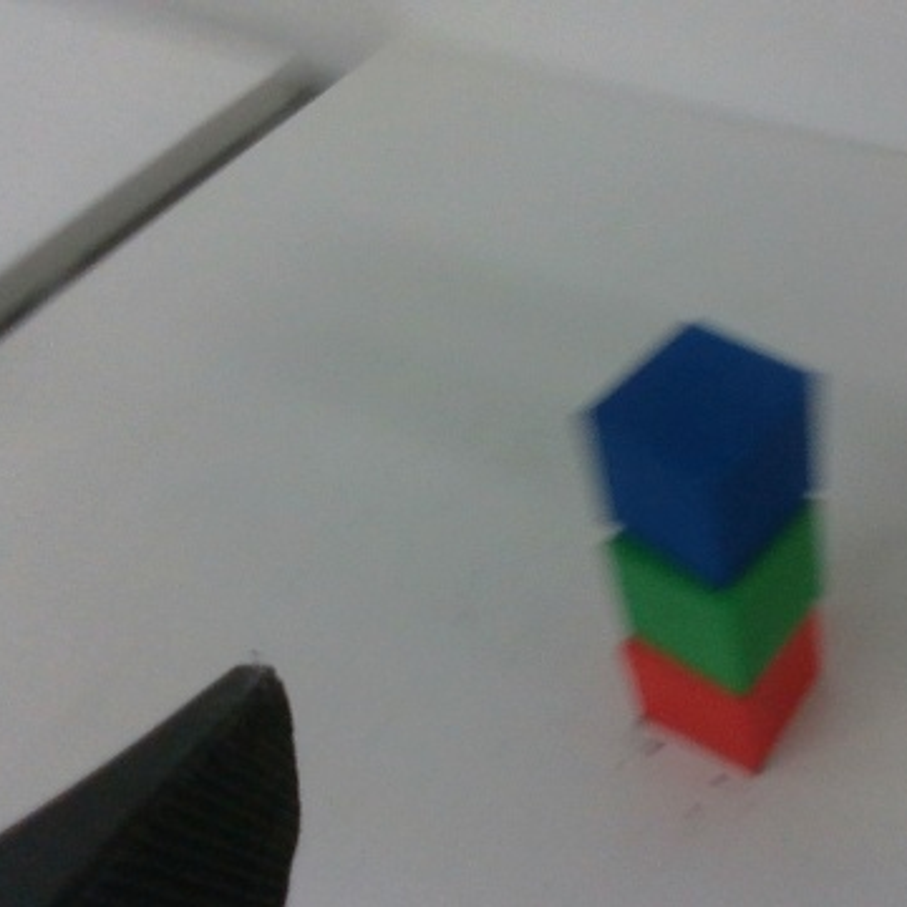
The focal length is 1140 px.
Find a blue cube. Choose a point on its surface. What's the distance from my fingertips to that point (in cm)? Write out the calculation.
Where the fingertips would meet: at (635, 766), depth ≈ 11.9 cm
Blue cube: at (701, 432), depth ≈ 31.4 cm
Forward = object depth − fingertip depth = 31.4 − 11.9 = 19.5 cm
Right of the fingertips ≈ 3.0 cm
Down from the fingertips ≈ -4.0 cm
Distance = √(forward² + right² + down²) = √(19.5² + 3.0² + (-4.0)²) = 20.1 cm
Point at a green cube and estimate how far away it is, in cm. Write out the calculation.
Pixel: (719, 628)
Edge pixels: (628, 620), (820, 591)
Size in pixels = √((820 − 628)² + (620 − 591)²) = 194 px
Physical size ≈ 6.3 cm
Depth = focal length × physical size ÷ size in pixels = 1140 × 6.3 ÷ 194 = 37.0 cm
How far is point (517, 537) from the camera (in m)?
0.50
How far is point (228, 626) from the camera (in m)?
0.49
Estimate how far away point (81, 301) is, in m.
0.68
